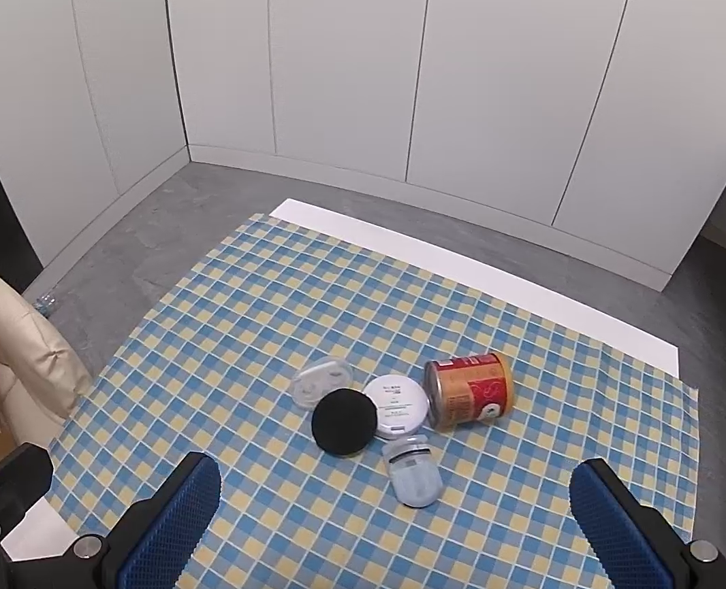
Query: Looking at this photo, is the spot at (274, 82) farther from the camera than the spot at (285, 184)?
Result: No
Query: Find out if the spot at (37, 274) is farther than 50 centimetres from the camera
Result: Yes
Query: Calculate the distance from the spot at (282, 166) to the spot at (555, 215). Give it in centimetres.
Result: 89.9 centimetres
